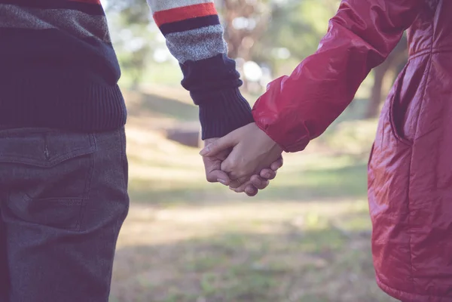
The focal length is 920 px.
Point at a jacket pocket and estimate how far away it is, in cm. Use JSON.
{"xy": [398, 110], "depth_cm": 168.5}
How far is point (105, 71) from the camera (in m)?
1.569
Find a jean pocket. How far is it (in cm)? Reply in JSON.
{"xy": [47, 211], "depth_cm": 150.6}
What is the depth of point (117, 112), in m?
1.577
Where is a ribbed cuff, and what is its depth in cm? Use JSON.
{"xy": [222, 112], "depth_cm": 174.0}
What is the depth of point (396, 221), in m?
1.648
